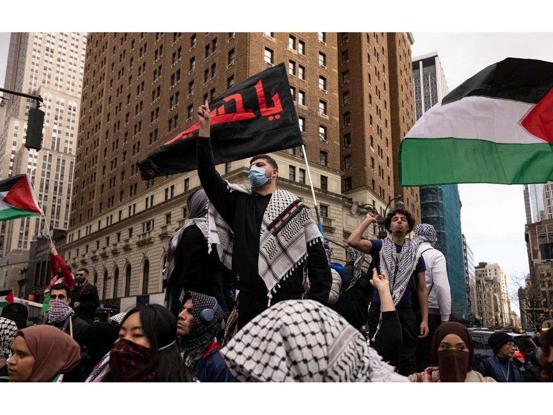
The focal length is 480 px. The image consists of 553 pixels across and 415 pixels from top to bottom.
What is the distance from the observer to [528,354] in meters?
8.62

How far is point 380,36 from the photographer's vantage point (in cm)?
5653

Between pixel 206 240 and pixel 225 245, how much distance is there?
0.53 m

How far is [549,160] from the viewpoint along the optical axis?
5.76 metres

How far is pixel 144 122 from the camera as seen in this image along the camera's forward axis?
50.9 metres

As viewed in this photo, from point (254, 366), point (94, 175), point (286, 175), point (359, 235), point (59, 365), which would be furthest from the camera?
point (94, 175)

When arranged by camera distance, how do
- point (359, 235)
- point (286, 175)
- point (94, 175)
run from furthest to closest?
point (94, 175)
point (286, 175)
point (359, 235)

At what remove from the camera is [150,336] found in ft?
9.56

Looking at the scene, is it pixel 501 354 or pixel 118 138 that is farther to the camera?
pixel 118 138

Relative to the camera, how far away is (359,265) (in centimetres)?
620

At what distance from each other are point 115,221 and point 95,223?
663cm

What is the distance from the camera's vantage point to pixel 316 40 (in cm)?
4286

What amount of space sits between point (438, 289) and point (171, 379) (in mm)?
3376

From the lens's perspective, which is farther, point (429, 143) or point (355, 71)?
point (355, 71)

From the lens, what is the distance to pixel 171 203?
4204 centimetres

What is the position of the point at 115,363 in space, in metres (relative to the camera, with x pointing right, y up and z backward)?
(-0.96, -0.93, -2.85)

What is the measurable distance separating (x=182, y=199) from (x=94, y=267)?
21.8 metres

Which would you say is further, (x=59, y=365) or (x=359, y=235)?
(x=359, y=235)

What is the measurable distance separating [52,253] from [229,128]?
15.4ft

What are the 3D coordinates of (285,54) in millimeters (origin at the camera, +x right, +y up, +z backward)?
(707, 12418, -39147)

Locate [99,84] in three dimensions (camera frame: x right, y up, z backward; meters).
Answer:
(-24.75, 17.10, -66.58)

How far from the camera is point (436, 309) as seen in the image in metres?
5.31

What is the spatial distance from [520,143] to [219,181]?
3.90 meters
